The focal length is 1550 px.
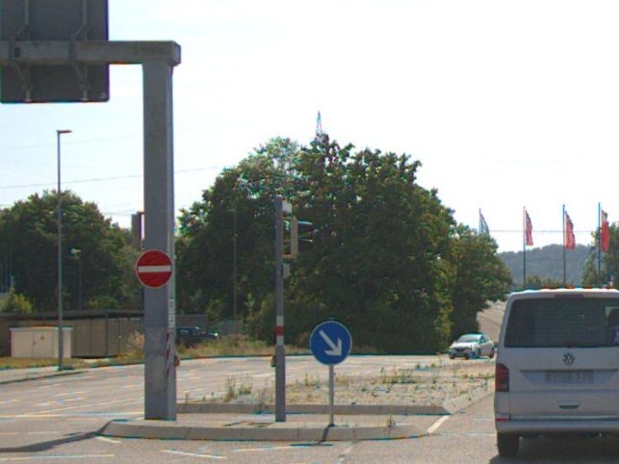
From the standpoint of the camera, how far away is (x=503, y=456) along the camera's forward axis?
18109mm

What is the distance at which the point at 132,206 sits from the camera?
86.1 feet

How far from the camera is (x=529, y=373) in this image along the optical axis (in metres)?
17.4

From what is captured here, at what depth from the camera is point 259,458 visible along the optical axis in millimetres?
18579

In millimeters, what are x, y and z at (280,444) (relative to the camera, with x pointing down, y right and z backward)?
(2683, -377, -20845)

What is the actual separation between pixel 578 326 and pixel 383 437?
5295mm

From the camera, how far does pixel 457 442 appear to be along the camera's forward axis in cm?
2078

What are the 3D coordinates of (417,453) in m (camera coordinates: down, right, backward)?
(2.58, 1.30, -19.02)

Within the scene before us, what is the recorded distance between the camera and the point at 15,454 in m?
19.5

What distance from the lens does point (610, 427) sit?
17073mm

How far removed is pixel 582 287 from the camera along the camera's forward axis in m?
17.3

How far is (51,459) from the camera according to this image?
18662mm

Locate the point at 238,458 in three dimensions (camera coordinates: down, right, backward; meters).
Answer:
(2.56, -0.83, -18.72)
